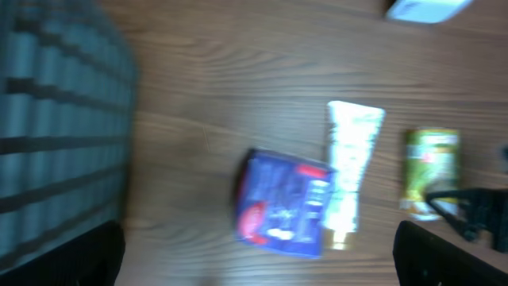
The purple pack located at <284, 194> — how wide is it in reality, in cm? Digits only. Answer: 11.9
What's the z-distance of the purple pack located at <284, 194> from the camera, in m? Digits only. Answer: 0.341
